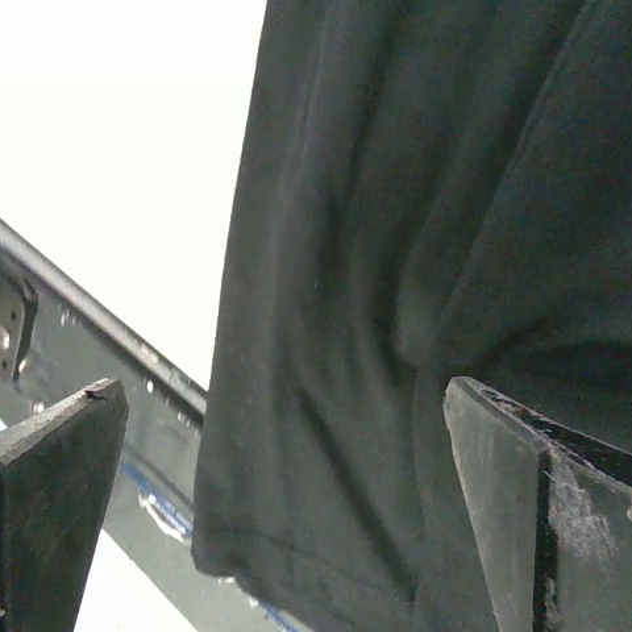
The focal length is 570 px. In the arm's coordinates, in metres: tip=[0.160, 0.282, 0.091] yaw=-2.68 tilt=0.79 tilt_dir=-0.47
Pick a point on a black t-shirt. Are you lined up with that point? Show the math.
Black t-shirt: at (536, 207)
Spot straight below the gripper: (403, 319)
Error right in the image ~ 0.046 m
Error up in the image ~ 0.044 m
Image right, in the arm's axes = (cos(yaw), sin(yaw)) = (cos(-2.68), sin(-2.68)) = (-0.895, -0.445)
Image up, in the arm's axes = (-sin(yaw), cos(yaw)) = (0.445, -0.895)
Move = error right * image right + error up * image up = 0.046 * (-0.895, -0.445) + 0.044 * (0.445, -0.895) = (-0.022, -0.060) m
New position = tip + move = (0.160, 0.282) + (-0.022, -0.060) = (0.138, 0.222) m
Distance to move = sqrt((-0.022)**2 + (-0.060)**2) = 0.064 m
Lined up (within 0.02 m)? 0.064 >= 0.02, so no
